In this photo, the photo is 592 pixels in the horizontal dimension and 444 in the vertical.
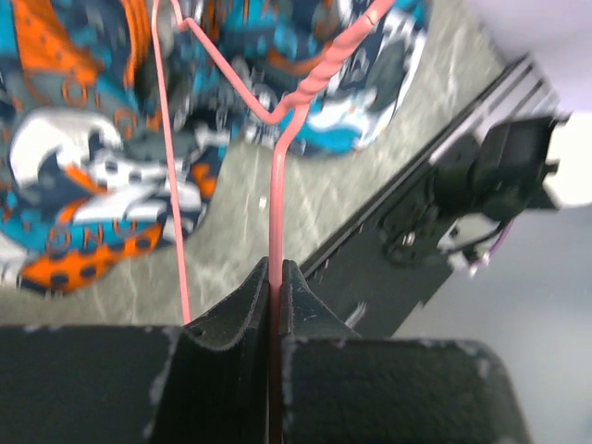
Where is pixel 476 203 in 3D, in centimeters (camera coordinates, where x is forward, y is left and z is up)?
(37.2, -18.8, 2.1)

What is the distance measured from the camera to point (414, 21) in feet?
1.135

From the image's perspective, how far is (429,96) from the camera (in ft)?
1.522

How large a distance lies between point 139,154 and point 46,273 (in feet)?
0.375

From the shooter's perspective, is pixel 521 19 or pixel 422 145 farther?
pixel 521 19

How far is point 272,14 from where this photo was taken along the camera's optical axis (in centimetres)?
28.4

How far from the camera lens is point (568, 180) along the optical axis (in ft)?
0.950

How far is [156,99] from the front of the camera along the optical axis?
287 mm

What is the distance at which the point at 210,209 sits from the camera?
340 millimetres

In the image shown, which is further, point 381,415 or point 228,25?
point 228,25

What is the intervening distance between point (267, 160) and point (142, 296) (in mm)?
173

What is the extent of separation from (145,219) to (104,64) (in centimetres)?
12.1

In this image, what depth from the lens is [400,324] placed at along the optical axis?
40.7 cm

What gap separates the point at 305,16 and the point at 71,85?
7.40 inches

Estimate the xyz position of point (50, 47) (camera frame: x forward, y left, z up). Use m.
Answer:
(0.258, 0.176, 0.127)

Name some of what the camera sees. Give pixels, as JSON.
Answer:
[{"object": "thin pink wire hanger", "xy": [274, 186]}]

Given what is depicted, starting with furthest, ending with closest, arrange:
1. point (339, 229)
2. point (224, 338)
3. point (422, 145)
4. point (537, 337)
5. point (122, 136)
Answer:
point (537, 337) → point (422, 145) → point (339, 229) → point (122, 136) → point (224, 338)

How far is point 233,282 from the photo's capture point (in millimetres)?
342
